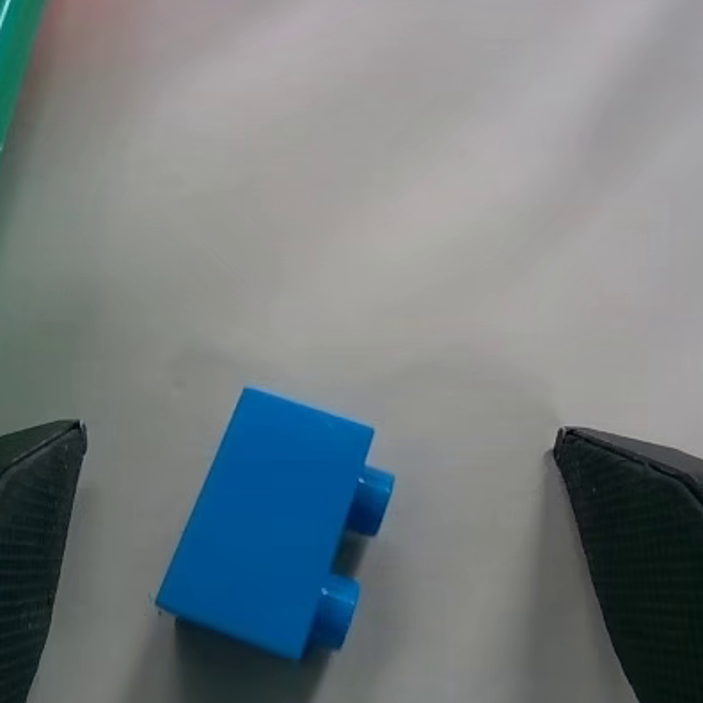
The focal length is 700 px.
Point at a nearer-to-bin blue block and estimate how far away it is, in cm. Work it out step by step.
Location: (263, 526)
Edge pixels: (241, 641), (327, 411)
Size in the image = sqrt((327 - 241)^2 + (641 - 411)^2) = 246 px
Physical size ≈ 3.1 cm
Distance from the camera = focal length * physical size / size in the image = 700 * 3.1 / 246 = 8.8 cm
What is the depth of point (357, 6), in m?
0.143
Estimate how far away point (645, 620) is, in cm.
8.0
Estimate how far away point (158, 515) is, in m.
0.102
